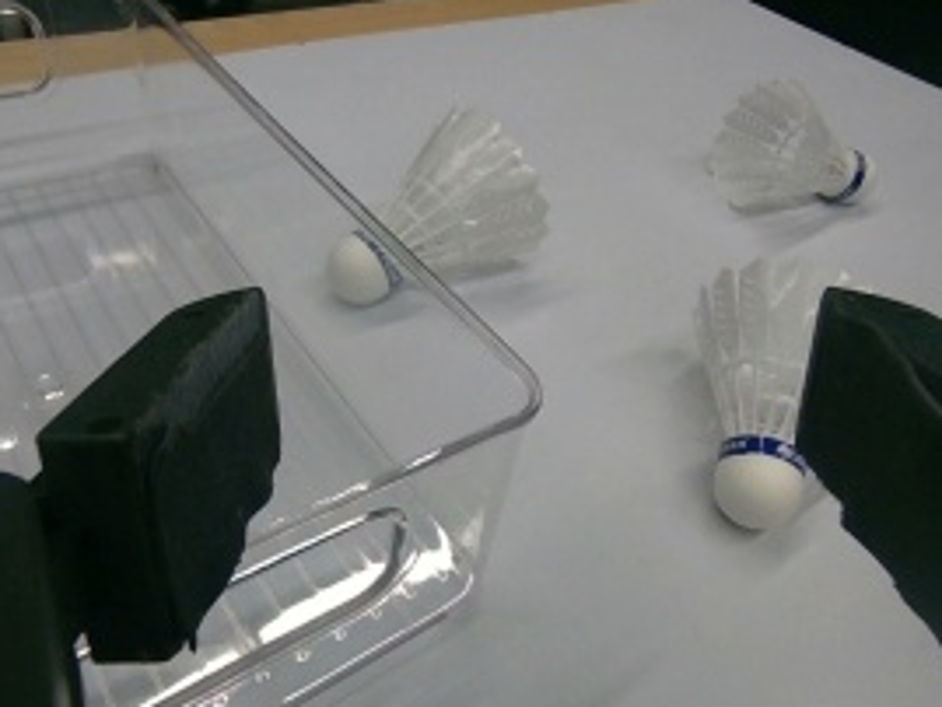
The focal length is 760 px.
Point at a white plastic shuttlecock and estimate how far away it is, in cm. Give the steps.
Pixel: (758, 306)
Edges: (727, 511), (778, 261)
Span in pixels = sqrt((778 - 727)^2 + (511 - 261)^2) = 255 px
True span ≈ 8.4 cm
Distance = focal length * true span / span in pixels = 760 * 8.4 / 255 = 25.0 cm
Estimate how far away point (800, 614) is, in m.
0.22
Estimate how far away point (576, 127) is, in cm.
42.5
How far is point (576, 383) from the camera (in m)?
0.27
